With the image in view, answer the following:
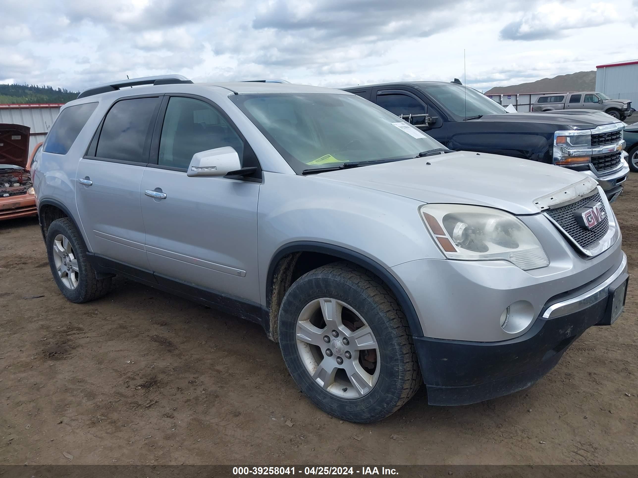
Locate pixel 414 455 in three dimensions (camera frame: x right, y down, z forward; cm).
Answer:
(46, 104, 249)

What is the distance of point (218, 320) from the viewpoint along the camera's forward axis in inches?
169

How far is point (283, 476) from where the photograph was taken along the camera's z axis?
7.82ft

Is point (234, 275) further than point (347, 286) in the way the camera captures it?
Yes

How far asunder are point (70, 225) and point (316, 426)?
303 centimetres

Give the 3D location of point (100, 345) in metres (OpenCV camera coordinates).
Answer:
(-1.65, 0.80, 3.91)

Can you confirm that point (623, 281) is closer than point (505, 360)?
No

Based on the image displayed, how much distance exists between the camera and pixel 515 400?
2914 millimetres

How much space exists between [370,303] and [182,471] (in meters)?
1.19

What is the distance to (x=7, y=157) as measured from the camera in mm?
9609

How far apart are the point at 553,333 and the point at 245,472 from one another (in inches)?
61.3

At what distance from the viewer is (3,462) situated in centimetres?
255

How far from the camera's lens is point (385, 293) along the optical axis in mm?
2457

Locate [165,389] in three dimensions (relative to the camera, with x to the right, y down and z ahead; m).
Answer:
(-0.95, 0.93, 3.20)

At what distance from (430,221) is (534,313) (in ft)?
2.01

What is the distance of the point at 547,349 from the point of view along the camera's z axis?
2.38 m

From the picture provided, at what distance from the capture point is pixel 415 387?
2.52 m

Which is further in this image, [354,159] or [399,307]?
[354,159]

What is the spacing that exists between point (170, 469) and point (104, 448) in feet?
1.38

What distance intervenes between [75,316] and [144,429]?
85.0 inches

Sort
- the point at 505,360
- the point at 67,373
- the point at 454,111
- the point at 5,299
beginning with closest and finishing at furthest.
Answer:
the point at 505,360 → the point at 67,373 → the point at 5,299 → the point at 454,111

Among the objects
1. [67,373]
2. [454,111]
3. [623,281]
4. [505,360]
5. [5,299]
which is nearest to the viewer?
[505,360]

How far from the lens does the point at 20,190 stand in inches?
358
